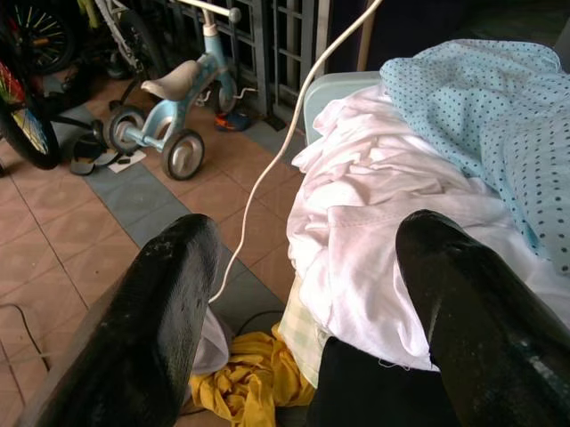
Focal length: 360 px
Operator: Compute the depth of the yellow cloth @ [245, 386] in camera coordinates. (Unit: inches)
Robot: 28.8 inches
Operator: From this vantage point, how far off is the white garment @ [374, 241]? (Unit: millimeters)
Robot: 206 millimeters
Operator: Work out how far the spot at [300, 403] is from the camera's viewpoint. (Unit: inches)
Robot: 29.3 inches
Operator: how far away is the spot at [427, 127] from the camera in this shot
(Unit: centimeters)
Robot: 29.8 centimeters
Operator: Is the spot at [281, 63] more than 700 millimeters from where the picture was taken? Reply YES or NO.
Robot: YES
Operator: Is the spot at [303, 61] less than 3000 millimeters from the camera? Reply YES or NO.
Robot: YES
